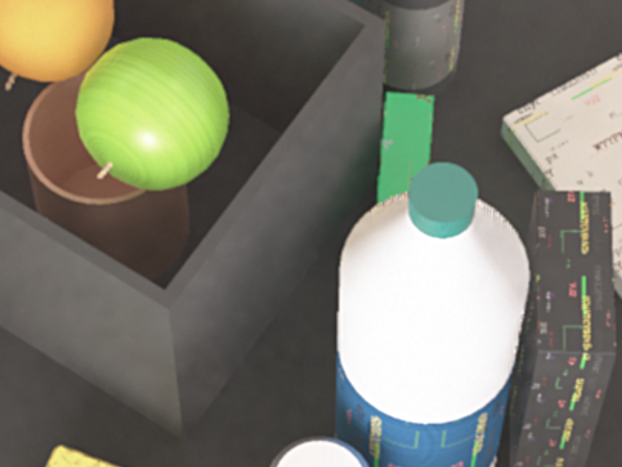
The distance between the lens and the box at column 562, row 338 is 1.2 metres.
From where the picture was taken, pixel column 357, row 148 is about 1.3 metres away.
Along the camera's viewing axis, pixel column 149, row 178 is 1.2 metres out.
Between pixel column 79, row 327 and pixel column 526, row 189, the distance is 0.3 metres.
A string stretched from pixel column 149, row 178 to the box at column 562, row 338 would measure 0.2 metres.
